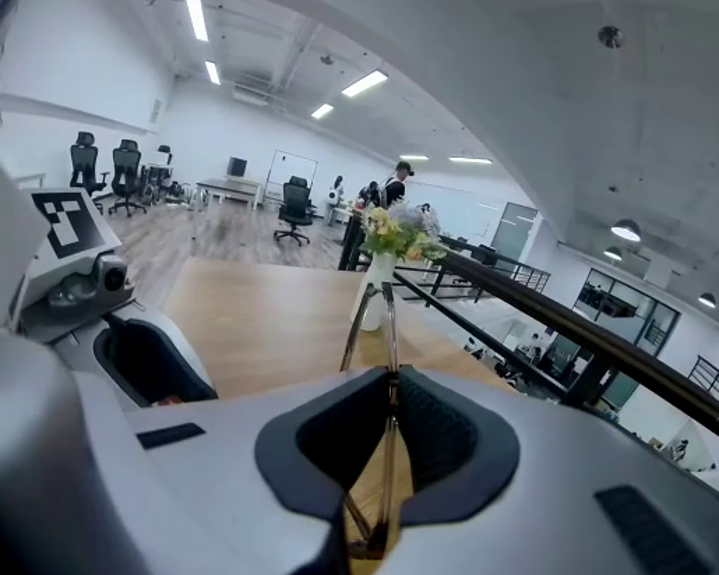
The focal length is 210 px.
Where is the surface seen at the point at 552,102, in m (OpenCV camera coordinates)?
(2.284, -2.243, 1.312)

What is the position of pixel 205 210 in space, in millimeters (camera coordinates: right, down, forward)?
(-3387, -1565, 3982)

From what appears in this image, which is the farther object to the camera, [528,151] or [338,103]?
[338,103]

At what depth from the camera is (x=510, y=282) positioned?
593 millimetres

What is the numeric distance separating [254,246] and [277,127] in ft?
12.910

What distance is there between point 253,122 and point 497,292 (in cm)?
661.0

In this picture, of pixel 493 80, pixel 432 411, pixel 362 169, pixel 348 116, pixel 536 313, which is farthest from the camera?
pixel 362 169

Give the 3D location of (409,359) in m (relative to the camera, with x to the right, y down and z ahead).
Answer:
(0.128, 0.192, 0.535)

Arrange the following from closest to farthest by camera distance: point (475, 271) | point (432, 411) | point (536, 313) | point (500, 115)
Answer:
point (432, 411)
point (536, 313)
point (475, 271)
point (500, 115)

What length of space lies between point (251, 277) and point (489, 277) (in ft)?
2.683

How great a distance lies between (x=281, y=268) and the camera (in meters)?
0.815

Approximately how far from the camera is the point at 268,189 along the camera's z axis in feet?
17.117

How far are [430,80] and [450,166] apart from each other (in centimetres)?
447.6

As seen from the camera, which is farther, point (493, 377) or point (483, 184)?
point (483, 184)

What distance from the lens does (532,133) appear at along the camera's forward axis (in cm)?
161.5

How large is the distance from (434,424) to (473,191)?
5.894 metres

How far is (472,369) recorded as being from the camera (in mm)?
544

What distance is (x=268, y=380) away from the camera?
37.6 cm

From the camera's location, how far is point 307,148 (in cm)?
511.2

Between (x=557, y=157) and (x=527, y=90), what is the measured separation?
139.9 centimetres

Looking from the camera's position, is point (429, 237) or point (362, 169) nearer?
point (429, 237)

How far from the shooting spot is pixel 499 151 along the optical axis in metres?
1.769

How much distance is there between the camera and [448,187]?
4.921 metres
